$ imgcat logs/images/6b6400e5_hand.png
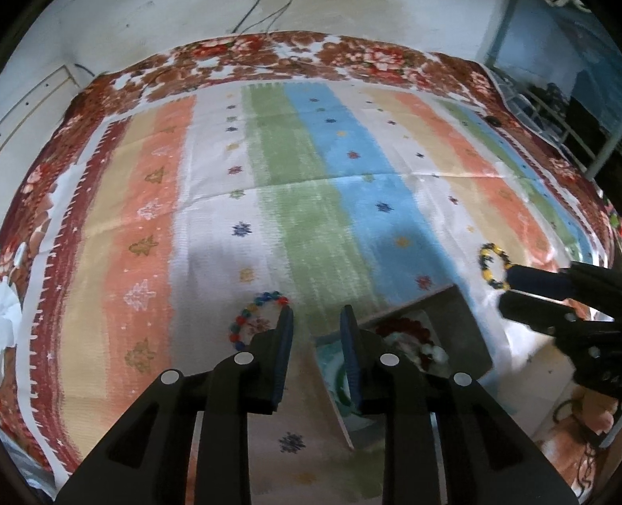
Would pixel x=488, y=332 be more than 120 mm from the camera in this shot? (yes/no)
Yes
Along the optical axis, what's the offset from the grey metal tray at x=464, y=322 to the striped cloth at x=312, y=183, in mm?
152 mm
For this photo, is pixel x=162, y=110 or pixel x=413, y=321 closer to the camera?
Pixel x=413, y=321
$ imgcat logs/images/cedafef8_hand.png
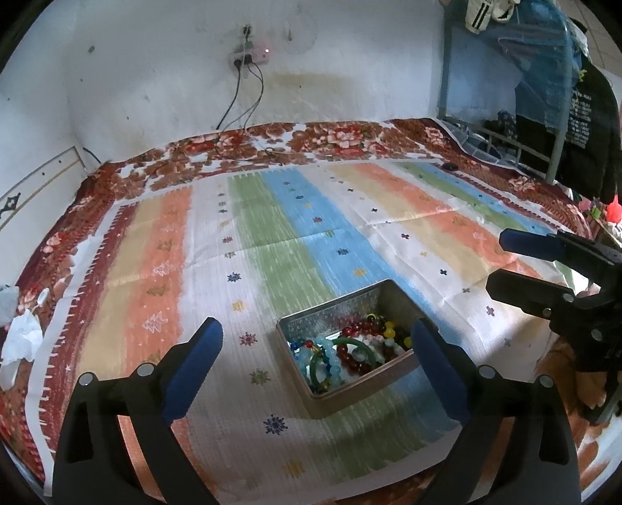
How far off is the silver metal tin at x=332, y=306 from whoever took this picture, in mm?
259 mm
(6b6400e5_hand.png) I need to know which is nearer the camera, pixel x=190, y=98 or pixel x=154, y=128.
Pixel x=154, y=128
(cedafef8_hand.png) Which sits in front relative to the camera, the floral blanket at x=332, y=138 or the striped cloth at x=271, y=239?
The striped cloth
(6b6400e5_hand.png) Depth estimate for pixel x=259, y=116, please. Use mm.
435 mm
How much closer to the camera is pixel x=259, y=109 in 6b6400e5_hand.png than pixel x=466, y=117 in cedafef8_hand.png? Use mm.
868 mm
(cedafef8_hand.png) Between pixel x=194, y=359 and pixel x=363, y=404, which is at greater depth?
Pixel x=363, y=404
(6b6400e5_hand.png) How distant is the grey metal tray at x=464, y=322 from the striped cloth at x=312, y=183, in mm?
264 mm
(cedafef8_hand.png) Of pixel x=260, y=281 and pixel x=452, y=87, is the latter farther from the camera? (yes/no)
Yes
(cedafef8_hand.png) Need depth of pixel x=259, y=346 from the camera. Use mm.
284 mm
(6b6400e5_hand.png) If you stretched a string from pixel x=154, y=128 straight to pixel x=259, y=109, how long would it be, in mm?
239 mm
